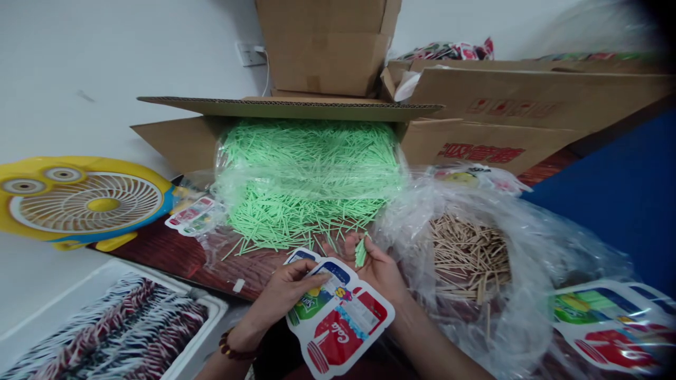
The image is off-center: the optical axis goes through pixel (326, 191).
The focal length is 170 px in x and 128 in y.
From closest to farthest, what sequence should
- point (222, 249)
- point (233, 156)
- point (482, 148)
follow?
point (222, 249) → point (233, 156) → point (482, 148)

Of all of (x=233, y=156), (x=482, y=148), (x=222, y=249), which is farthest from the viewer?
(x=482, y=148)

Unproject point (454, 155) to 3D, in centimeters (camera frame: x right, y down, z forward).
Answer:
(44.2, -16.6, 57.5)

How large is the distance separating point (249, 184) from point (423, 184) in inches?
18.02

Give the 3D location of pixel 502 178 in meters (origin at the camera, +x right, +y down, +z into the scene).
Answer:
(0.549, -0.055, 0.518)

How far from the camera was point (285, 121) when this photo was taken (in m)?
0.522

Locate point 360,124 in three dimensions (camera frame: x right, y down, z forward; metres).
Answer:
(0.100, -0.267, 0.498)

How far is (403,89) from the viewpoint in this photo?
0.454 m

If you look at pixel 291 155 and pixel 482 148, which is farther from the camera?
pixel 482 148

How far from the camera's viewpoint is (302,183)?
0.468m

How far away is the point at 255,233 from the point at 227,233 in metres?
0.070

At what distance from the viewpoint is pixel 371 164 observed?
17.47 inches

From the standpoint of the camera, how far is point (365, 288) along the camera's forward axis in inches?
9.26

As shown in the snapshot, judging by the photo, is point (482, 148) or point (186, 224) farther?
point (482, 148)

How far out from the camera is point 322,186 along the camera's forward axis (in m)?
0.435

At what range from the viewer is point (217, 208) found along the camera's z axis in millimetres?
483

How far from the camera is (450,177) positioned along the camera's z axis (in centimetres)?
54.8

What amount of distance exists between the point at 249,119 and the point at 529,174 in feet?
3.806

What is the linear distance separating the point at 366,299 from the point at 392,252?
0.633 ft

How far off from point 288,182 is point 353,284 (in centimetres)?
35.0

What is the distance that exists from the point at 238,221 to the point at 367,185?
1.237 feet

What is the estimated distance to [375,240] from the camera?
1.348 ft

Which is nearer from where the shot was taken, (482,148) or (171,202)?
(171,202)
